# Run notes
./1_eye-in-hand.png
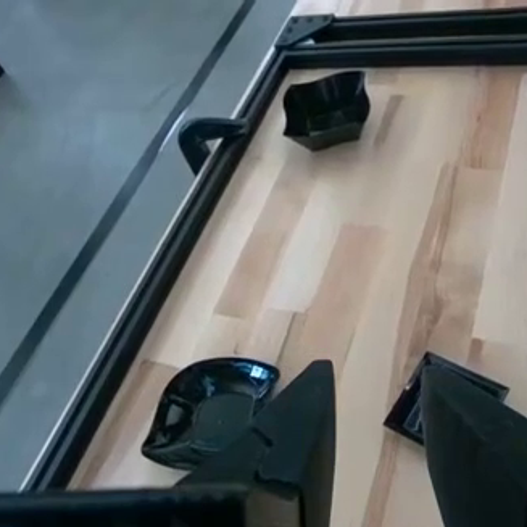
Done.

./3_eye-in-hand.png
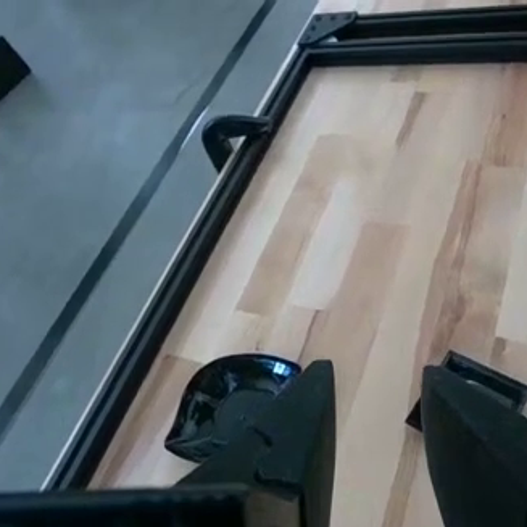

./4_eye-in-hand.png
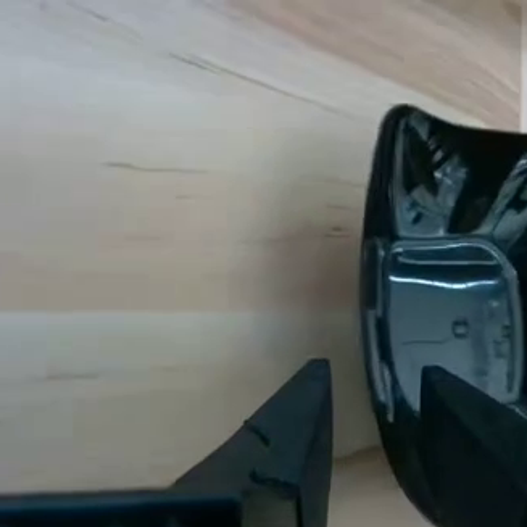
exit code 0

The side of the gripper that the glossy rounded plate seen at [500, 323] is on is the right.
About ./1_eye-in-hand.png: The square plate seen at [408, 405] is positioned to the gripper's right.
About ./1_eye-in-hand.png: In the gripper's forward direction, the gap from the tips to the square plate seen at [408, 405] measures 215 mm.
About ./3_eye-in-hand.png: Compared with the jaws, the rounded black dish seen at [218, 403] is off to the left.
